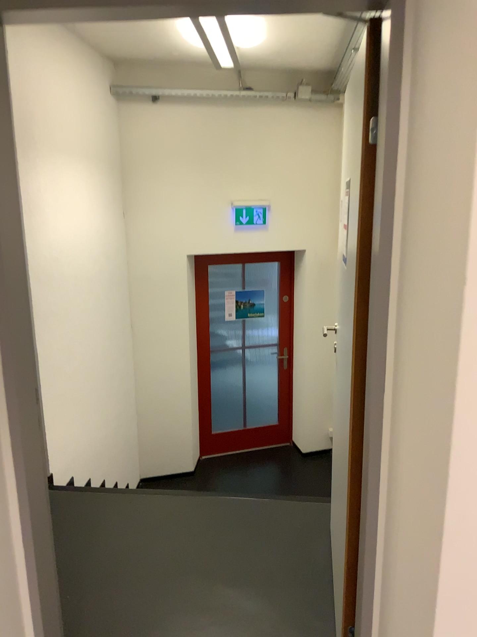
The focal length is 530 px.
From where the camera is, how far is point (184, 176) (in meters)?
4.45

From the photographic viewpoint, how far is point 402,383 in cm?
114

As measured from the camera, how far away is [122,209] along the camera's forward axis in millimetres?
4316

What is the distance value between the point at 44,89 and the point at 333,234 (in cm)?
288

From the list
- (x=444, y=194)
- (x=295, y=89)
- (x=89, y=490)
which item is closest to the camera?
(x=444, y=194)

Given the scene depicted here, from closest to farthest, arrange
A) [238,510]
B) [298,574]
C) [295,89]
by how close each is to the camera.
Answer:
[298,574] < [238,510] < [295,89]

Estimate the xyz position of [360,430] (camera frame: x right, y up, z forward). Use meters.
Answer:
(0.35, -0.34, 1.50)

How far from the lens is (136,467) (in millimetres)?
4773

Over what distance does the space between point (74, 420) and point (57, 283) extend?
88cm

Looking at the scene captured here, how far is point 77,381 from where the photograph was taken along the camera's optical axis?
3.31 metres

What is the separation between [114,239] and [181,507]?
2245 mm

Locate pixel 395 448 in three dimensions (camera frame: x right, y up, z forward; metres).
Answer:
(0.36, -0.31, 1.20)

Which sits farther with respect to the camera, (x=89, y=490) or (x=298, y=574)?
(x=89, y=490)

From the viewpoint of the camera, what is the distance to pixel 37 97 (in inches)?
108

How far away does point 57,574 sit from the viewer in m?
2.23

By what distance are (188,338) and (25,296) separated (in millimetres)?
3407

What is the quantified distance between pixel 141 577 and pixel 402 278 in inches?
70.0

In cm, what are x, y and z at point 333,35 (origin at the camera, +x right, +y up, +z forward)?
(62, 181, 345)

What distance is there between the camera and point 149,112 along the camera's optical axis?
4.25 m

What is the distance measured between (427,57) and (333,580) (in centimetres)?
199

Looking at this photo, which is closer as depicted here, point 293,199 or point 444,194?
point 444,194

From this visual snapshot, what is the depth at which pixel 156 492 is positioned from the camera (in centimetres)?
287

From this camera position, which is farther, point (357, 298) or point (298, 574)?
point (298, 574)
